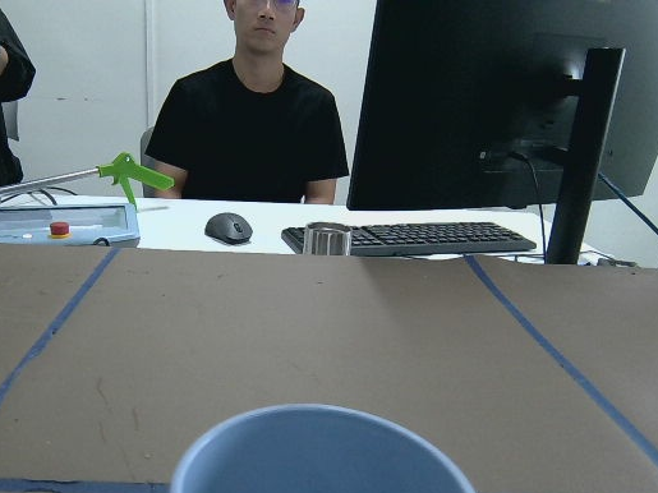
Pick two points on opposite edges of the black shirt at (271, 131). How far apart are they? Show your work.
Actual size ≈ 49.2 cm
Endpoints: (155, 127), (342, 134)
Apparent size = √((342 - 155)² + (134 - 127)²) = 187 px
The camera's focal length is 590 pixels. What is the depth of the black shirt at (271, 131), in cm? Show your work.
Depth = focal length × actual size / apparent size = 590 × 49.2 / 187 = 155.2 cm
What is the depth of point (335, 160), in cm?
158.1
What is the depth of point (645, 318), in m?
0.537
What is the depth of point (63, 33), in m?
2.332
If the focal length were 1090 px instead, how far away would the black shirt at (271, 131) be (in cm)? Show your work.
Depth = focal length × actual size / apparent size = 1090 × 49.2 / 187 = 286.8 cm
